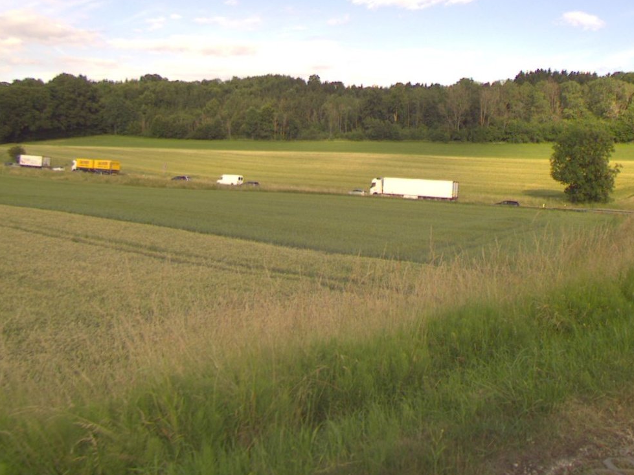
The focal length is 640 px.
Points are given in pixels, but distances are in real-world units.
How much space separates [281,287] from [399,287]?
616cm

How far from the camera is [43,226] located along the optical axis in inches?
1847

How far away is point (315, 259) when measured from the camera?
3725 centimetres

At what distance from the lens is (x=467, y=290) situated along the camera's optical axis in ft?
102

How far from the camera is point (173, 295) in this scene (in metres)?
26.7

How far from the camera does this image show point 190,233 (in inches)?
1851

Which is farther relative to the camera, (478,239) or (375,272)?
(478,239)

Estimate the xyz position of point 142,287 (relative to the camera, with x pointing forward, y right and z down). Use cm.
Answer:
(2801, -752, 203)

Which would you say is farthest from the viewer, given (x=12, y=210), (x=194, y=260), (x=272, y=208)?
(x=272, y=208)

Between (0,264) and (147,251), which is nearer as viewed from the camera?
(0,264)

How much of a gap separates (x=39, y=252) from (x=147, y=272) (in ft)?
26.2

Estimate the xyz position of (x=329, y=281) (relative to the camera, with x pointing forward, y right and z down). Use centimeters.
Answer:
(3104, 62, 196)

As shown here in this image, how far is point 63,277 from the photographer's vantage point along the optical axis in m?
29.3

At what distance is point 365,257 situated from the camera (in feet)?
130

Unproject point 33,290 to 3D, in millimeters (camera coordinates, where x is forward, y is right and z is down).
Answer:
(26317, -11484, 2027)

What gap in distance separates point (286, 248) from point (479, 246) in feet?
43.0

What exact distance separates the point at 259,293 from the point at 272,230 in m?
22.5

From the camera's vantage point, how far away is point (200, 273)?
105ft

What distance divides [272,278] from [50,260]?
1209cm

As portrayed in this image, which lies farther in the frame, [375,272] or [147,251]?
[147,251]

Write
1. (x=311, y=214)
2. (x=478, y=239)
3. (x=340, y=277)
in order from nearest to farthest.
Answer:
(x=340, y=277)
(x=478, y=239)
(x=311, y=214)

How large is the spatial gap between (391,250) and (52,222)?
26037 mm

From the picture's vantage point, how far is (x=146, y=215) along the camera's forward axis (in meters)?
56.9
